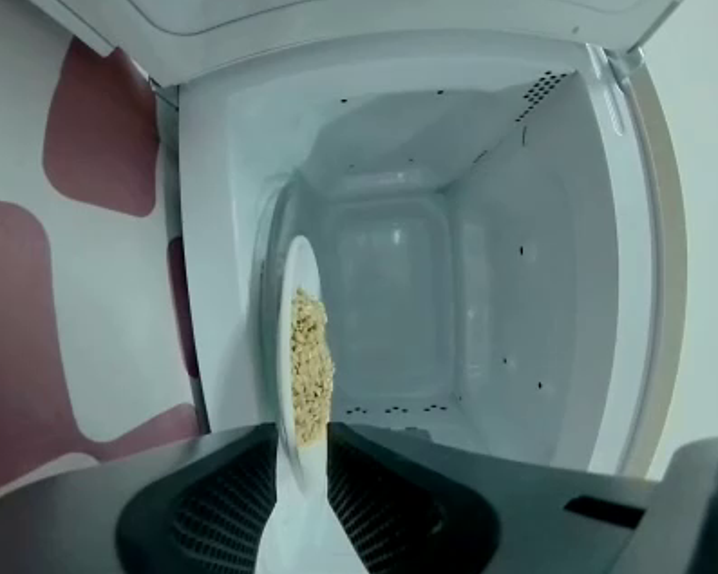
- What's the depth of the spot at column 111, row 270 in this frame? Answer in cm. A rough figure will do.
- 7 cm
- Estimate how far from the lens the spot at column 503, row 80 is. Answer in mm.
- 120 mm
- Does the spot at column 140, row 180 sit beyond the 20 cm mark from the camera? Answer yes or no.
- no
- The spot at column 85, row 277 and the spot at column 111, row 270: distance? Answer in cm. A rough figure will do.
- 1 cm
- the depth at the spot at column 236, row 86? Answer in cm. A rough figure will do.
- 10 cm
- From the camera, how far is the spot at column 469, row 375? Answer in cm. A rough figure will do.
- 33 cm
